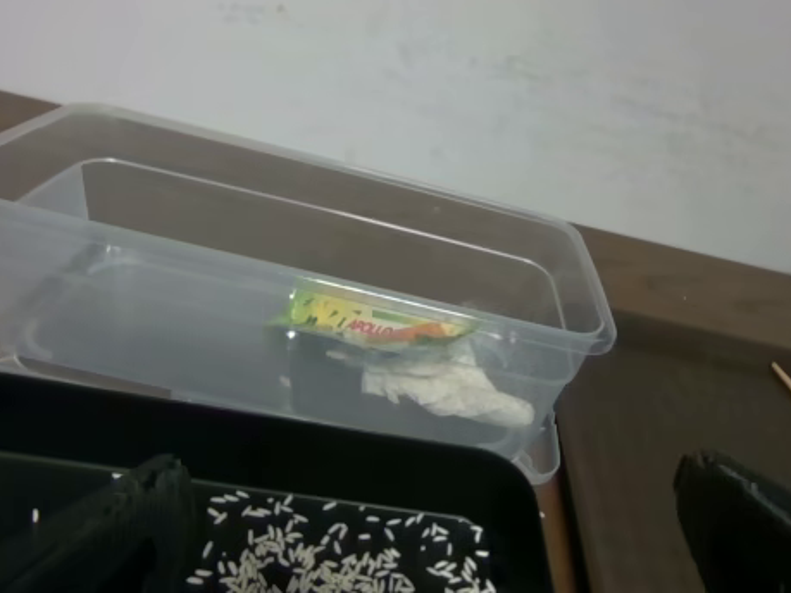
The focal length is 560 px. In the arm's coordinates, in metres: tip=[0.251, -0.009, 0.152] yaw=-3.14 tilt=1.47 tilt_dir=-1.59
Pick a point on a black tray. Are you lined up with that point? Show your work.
Black tray: at (23, 440)
Going straight down, the gripper lands: below the picture
Gap right in the picture ≈ -0.145 m
Gap up in the picture ≈ 0.106 m
Picture right, in the arm's axes = (cos(yaw), sin(yaw)) = (cos(-3.14), sin(-3.14)) = (-1.000, -0.002)
Picture up, in the arm's axes = (-sin(yaw), cos(yaw)) = (0.002, -1.000)
Move = gap right * picture right + gap up * picture up = -0.145 * (-1.000, -0.002) + 0.106 * (0.002, -1.000) = (0.145, -0.106) m
New position = tip + move = (0.251, -0.009) + (0.145, -0.106) = (0.396, -0.115) m
Length of the move = sqrt(0.145^2 + (-0.106)^2) = 0.180 m
Lined up (within 0.02 m)? 0.180 >= 0.02, so no
